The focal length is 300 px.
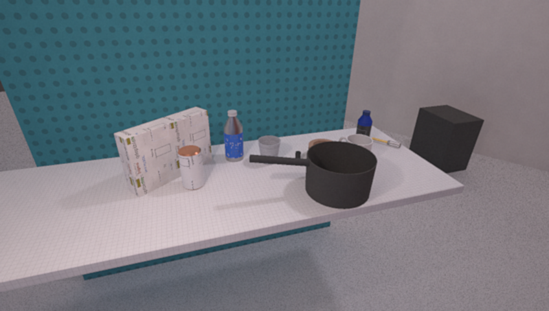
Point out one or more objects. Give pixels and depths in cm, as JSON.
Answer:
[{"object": "pot", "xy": [331, 183], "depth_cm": 80.5}, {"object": "screwdriver", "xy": [389, 142], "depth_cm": 118.2}, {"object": "box", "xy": [160, 148], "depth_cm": 87.8}, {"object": "can", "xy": [191, 167], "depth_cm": 86.6}]

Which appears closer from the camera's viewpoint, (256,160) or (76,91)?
(256,160)

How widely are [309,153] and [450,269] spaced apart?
1335 mm

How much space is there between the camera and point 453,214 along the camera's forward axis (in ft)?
6.91

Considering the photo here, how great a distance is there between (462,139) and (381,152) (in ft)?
5.65

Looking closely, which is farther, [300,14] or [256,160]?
[300,14]

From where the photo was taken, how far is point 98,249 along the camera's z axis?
696 millimetres

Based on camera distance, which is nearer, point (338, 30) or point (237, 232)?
point (237, 232)

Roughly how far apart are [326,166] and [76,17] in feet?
3.34

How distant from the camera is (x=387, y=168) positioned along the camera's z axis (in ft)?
3.41

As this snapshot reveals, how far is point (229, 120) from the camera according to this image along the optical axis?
1.00 metres

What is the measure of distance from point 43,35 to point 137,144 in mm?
639

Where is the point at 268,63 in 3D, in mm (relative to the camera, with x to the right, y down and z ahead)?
(-28, -414, 1351)

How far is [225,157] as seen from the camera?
1.07m

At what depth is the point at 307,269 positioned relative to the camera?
166.8 cm

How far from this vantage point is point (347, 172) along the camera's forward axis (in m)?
0.99

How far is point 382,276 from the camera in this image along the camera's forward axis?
5.362 ft

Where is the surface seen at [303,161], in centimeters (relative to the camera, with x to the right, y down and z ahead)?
(8.0, 1.7, 83.9)
